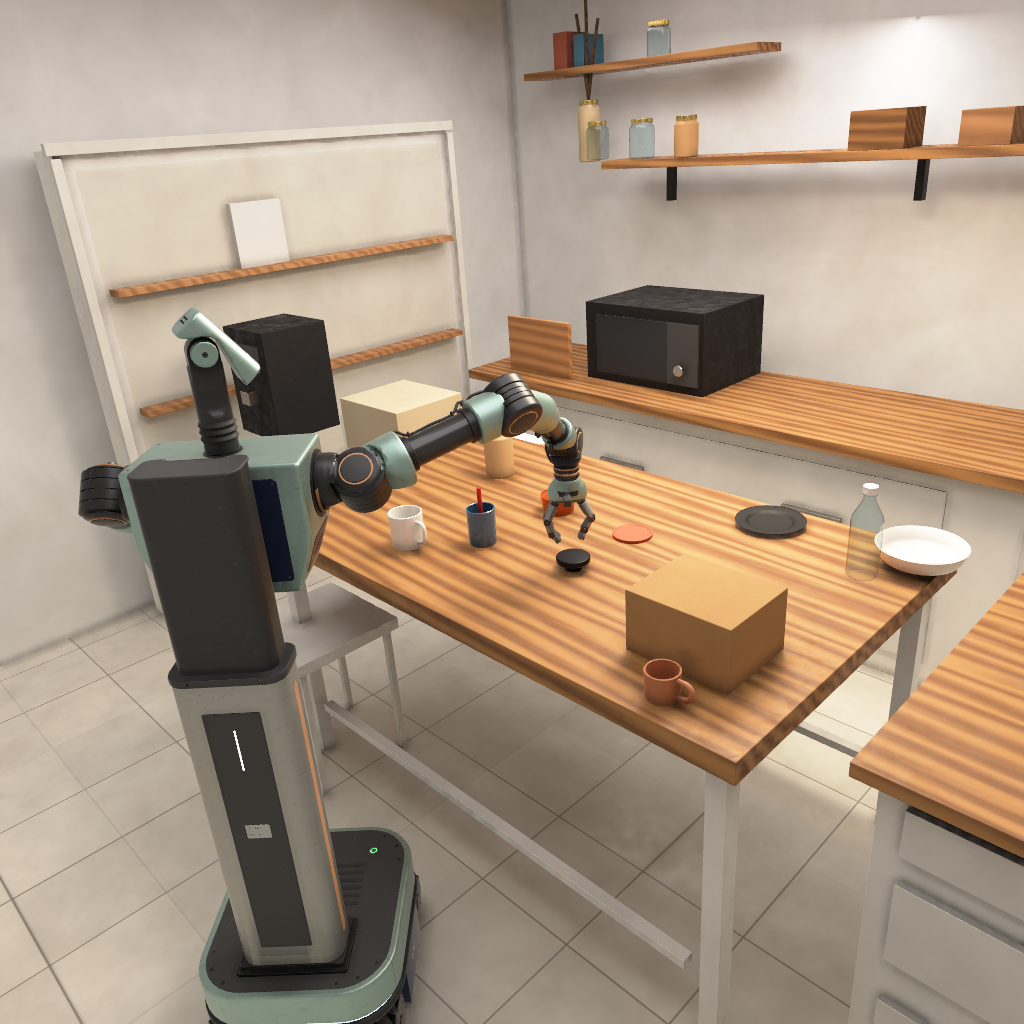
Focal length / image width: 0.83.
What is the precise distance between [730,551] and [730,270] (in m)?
2.231

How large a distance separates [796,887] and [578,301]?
3256 mm

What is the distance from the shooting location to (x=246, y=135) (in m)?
3.304

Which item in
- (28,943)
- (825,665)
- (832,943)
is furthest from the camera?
(28,943)

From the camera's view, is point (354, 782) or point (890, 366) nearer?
point (354, 782)

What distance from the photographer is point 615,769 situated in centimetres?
261.1

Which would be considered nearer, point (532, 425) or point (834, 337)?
point (532, 425)

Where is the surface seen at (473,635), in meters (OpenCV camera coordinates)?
(-0.083, 0.267, 1.850)

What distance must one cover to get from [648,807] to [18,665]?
2.544 m

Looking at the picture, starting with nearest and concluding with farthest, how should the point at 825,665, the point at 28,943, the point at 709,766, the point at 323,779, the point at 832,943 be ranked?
the point at 709,766 → the point at 825,665 → the point at 832,943 → the point at 28,943 → the point at 323,779

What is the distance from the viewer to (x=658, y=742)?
5.026 feet

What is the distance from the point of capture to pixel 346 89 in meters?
3.835

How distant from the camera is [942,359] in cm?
338.4

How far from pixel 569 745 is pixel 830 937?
0.941 metres

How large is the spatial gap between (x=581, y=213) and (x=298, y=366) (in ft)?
6.631

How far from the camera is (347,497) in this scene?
1.534 m

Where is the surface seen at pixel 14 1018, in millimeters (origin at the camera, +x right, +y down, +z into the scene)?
(-1153, 1174, 1982)

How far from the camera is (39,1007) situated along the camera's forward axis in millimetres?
2003

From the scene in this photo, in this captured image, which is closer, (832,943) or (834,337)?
(832,943)

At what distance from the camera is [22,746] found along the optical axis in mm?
2916

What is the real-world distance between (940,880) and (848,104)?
2.979 m

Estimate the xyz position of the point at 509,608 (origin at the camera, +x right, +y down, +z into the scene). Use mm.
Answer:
(-6, 217, 1921)

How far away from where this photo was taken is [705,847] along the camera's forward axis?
1.592 metres
